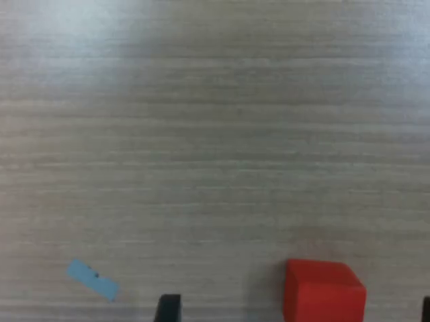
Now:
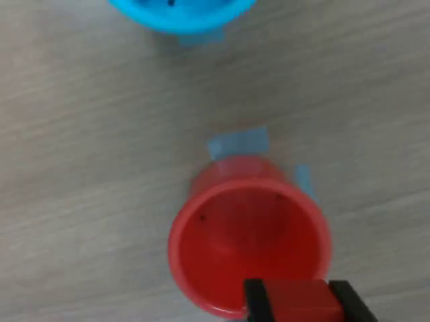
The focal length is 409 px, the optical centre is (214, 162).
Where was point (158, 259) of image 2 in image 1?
out of view
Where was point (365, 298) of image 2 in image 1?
out of view
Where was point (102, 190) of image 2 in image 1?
out of view
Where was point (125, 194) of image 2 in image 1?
out of view
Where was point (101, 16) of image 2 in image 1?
out of view
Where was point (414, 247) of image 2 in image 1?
out of view
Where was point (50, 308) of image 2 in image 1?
out of view
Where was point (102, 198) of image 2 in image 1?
out of view
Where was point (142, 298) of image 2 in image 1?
out of view
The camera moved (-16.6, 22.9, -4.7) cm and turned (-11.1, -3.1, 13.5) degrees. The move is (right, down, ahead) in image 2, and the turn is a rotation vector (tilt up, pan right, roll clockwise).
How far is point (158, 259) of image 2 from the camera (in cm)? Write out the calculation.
Match in image 1: out of view, so can't triangulate
Estimated depth ≈ 32.3 cm
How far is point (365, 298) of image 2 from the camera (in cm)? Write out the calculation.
Match in image 1: out of view, so can't triangulate
Estimated depth ≈ 33.5 cm
